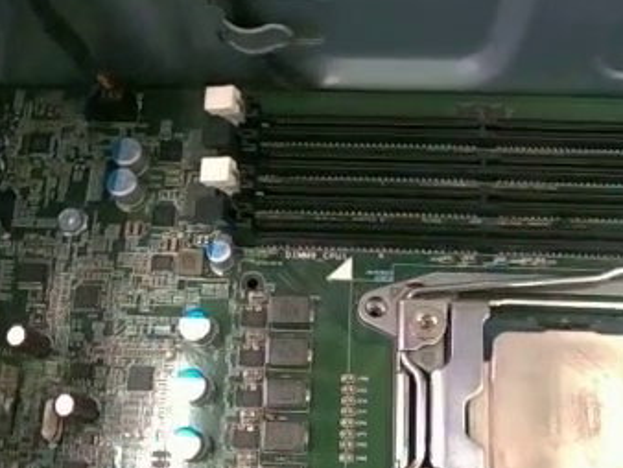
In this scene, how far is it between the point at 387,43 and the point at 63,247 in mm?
101

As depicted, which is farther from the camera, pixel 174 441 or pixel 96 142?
pixel 96 142

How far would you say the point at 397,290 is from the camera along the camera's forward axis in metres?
0.187

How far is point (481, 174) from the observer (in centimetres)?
19.4

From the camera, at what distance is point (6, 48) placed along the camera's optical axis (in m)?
0.195

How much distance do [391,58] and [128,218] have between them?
8.3 cm

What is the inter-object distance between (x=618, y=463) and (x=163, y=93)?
15.4 centimetres

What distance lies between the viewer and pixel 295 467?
17.1cm

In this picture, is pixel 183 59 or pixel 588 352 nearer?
pixel 588 352

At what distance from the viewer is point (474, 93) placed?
0.682 feet

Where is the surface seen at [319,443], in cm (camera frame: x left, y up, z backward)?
(-0.2, -5.1, -17.6)

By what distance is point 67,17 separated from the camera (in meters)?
0.183

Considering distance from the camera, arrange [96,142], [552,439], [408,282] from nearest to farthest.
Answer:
[552,439]
[408,282]
[96,142]

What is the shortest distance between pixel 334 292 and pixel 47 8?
3.73 inches

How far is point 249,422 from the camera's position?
0.178m

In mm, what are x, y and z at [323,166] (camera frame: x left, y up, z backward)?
(-3, 18, -197)

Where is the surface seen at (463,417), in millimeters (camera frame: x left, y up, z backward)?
(-36, -44, -170)

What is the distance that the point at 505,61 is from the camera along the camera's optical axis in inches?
7.73

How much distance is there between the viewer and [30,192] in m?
0.203

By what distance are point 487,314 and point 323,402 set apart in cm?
4.6

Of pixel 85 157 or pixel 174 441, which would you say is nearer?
pixel 174 441

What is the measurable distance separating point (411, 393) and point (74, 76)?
0.413ft

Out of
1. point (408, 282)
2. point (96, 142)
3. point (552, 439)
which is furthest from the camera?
point (96, 142)
